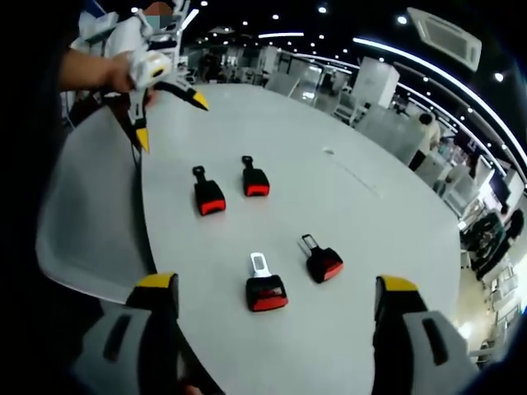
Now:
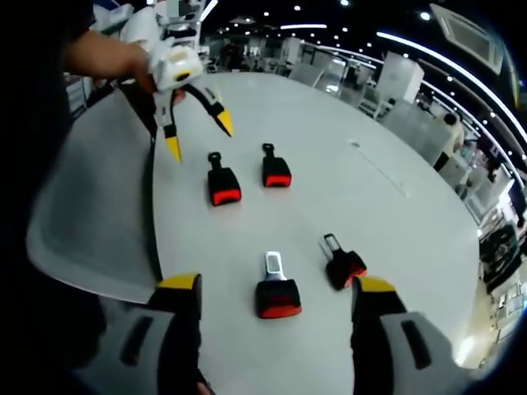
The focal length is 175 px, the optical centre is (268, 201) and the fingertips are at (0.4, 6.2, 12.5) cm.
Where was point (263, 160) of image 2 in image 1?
[244, 172]
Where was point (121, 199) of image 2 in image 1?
[116, 211]
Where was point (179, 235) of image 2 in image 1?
[172, 243]
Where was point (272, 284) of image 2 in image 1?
[259, 280]
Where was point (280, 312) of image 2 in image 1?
[269, 305]
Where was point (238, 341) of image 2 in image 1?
[234, 333]
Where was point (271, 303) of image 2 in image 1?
[260, 297]
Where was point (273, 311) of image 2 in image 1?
[263, 304]
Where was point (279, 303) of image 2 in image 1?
[267, 297]
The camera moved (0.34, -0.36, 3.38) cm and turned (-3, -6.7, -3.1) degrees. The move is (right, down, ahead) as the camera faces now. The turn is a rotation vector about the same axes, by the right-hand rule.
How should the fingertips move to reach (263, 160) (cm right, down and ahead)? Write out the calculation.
Match in image 1: (244, 172)
Lens distortion: small
Corrected for the turn = (244, 172) rotated by (3, 6.7, 3.1) degrees = (266, 162)
Parallax in x = 266 − 263 = 3 px, too small to triangulate
Depth ≈ 34.0 cm
Right of the camera = (x − centre x) × depth / focal length = (263 − 268) × 34.0 / 175 = -1.0 cm
Down from the camera = (y − centre y) × depth / focal length = (160 − 201) × 34.0 / 175 = -8.0 cm
From the fingertips = (right, down, depth) − fingertips = (-1.0, -8.0, 34.0) − (0.4, 6.2, 12.5) = (-1.4, -14.2, 21.5) cm
Would the fingertips close on that exact spot? no
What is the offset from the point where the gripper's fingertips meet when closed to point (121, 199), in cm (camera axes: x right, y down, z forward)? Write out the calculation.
Match in image 1: (116, 211)
Lens distortion: too large to triangulate
Depth ≈ 20.4 cm
Right of the camera ≈ -23.5 cm
Down from the camera ≈ -0.3 cm
From the fingertips = (right, down, depth) − fingertips = (-23.5, -0.3, 20.4) − (0.4, 6.2, 12.5) = (-23.9, -6.5, 7.9) cm
Would the fingertips close on that exact spot? no
